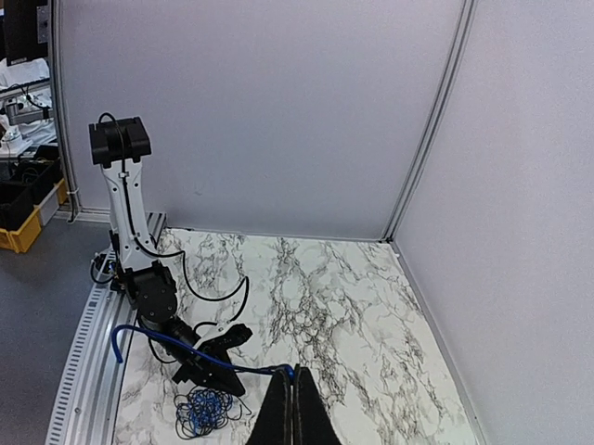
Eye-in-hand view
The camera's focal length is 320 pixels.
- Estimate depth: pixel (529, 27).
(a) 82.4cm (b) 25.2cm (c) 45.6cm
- (c)
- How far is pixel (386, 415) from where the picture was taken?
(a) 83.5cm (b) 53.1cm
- (b)
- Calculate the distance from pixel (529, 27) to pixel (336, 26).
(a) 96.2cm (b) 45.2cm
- (b)
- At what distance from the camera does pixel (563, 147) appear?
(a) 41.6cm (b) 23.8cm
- (a)
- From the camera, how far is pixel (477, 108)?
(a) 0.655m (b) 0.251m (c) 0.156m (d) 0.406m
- (a)
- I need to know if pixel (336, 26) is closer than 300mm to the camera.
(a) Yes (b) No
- (b)
